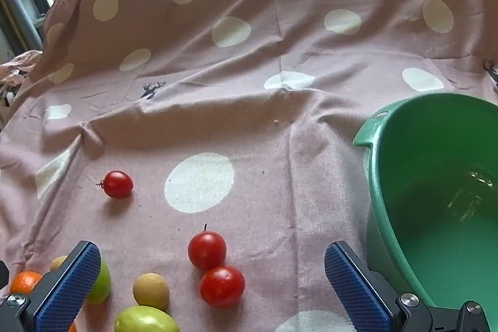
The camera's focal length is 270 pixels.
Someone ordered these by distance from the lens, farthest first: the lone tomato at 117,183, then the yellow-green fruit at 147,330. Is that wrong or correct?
correct
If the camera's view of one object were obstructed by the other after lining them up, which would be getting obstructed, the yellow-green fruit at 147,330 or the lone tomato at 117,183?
the lone tomato
